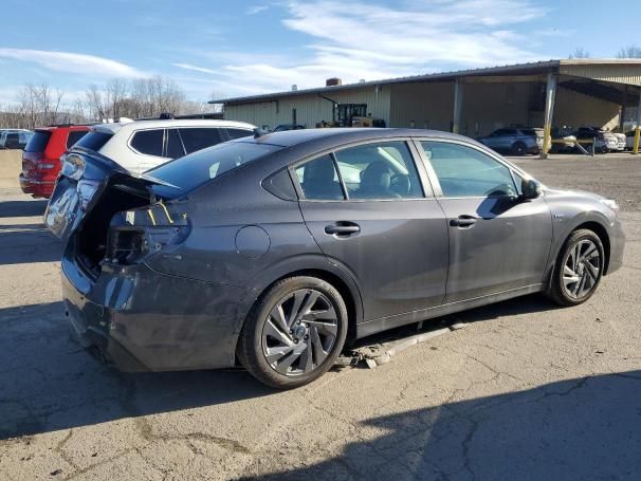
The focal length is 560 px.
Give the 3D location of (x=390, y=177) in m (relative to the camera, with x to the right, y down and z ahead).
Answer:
(0.52, -0.47, 4.10)

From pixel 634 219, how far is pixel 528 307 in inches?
252

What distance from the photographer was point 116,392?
3635mm

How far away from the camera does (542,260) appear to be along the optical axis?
479 centimetres

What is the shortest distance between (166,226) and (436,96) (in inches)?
1471

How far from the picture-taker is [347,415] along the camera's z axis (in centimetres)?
332

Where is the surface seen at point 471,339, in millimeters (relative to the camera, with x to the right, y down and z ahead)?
(1201, 792, 4442)

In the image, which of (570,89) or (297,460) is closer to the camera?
(297,460)

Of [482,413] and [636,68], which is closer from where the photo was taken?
[482,413]

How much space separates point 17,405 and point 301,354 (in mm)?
1776

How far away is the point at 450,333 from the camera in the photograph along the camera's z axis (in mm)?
4572

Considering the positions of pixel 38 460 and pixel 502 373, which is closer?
pixel 38 460

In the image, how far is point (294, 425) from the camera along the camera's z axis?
3225mm

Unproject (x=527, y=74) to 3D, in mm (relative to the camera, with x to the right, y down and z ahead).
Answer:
(11845, -9514, 31814)

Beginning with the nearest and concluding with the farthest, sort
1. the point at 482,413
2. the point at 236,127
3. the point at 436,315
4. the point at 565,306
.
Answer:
the point at 482,413
the point at 436,315
the point at 565,306
the point at 236,127

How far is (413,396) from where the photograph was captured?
11.6 ft

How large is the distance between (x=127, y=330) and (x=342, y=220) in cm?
148

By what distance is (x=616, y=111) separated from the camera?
47.0 metres

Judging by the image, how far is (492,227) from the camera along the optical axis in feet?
14.3

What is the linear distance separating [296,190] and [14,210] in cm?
1073

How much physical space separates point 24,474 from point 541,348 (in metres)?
3.50

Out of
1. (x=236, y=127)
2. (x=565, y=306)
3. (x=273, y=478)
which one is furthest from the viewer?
(x=236, y=127)

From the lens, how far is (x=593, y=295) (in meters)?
5.54
